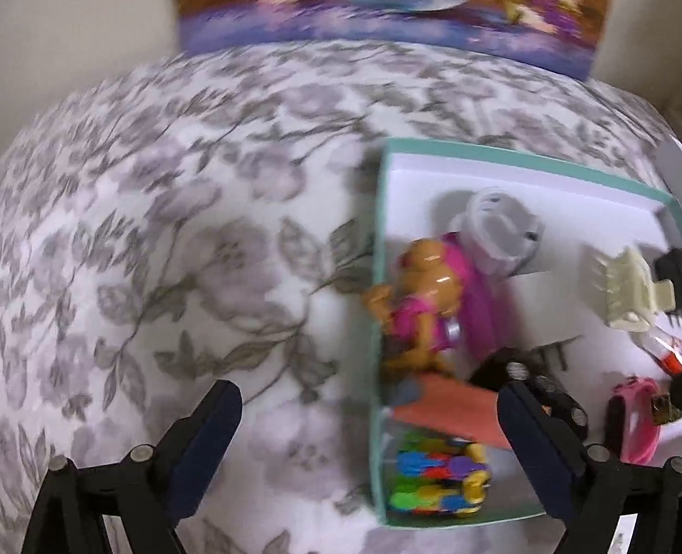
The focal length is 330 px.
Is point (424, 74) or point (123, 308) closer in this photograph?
point (123, 308)

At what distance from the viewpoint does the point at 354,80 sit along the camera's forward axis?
12.04 inches

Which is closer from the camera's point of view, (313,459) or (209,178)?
(313,459)

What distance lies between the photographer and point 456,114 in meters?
0.274

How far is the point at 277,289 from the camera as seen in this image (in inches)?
8.01

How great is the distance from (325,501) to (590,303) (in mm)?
211

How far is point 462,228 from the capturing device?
0.623 ft

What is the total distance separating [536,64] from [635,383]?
1.382ft

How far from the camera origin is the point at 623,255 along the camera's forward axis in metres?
0.168

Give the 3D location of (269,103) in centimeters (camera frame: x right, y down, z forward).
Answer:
(-7.0, -16.4, 27.9)

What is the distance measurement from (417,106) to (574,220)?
17.5 cm

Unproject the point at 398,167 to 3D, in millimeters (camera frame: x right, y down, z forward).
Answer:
(42, -82, 236)

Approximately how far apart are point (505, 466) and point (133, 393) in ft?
0.755

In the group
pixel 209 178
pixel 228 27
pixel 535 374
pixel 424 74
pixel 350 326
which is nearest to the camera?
pixel 535 374

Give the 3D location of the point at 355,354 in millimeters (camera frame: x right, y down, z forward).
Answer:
(8, 43, 183)

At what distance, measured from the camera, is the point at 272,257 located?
0.701ft

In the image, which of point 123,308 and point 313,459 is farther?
point 123,308

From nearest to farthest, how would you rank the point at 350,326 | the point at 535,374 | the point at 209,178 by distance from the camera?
the point at 535,374 < the point at 350,326 < the point at 209,178

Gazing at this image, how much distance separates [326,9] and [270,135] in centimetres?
23.4

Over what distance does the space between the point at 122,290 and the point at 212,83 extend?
271mm

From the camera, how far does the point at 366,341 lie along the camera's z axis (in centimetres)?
18.6

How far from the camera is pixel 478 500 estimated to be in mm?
112

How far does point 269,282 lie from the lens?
0.206m
